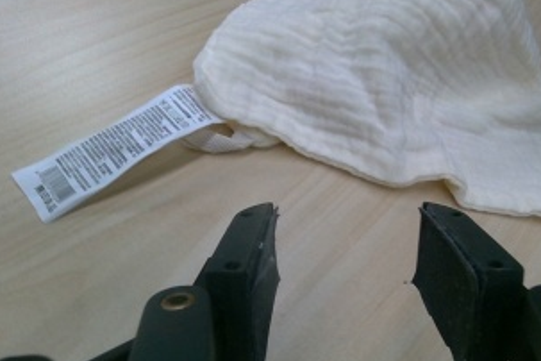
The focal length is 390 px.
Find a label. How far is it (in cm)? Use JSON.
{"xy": [65, 177], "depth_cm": 16.3}
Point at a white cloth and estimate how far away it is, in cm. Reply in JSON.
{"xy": [395, 83], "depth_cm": 21.0}
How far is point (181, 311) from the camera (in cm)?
6.6
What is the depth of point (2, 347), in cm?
12.5
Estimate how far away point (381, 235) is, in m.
0.18
